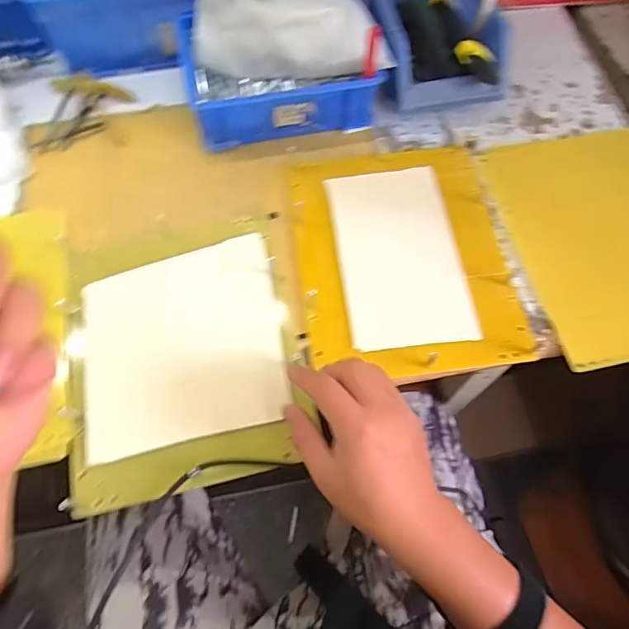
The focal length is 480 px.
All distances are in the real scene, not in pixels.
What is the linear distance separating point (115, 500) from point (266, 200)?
1.000 feet

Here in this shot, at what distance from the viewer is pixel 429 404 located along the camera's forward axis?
57.7 centimetres

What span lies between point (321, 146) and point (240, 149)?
0.088 meters

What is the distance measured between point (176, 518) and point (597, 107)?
64.5cm

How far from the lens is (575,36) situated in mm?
584

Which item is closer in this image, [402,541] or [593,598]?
[402,541]

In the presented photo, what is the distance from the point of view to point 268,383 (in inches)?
16.42

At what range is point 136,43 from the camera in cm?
54.2

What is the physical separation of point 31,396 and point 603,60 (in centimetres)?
68.2

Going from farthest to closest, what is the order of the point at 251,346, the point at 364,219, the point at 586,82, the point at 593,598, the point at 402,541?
1. the point at 593,598
2. the point at 586,82
3. the point at 364,219
4. the point at 251,346
5. the point at 402,541

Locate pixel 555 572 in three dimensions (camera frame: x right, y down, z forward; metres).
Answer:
(0.468, 0.501, 0.935)

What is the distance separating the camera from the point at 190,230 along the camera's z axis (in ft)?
1.568

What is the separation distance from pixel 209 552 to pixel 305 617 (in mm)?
119

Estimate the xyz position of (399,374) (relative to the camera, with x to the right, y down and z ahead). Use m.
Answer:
(0.074, 0.052, 0.419)

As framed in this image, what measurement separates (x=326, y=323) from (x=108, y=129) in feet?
1.096

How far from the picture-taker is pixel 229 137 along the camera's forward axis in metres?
0.504

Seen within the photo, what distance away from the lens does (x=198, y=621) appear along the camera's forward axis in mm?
449

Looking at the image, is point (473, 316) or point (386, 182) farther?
point (386, 182)

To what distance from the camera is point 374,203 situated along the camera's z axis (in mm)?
484

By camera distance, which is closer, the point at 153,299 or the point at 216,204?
the point at 153,299

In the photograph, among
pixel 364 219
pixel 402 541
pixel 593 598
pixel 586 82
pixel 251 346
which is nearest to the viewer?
pixel 402 541

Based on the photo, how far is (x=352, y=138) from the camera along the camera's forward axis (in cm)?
52.5

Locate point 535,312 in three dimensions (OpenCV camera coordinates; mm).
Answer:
(202, -2, 440)
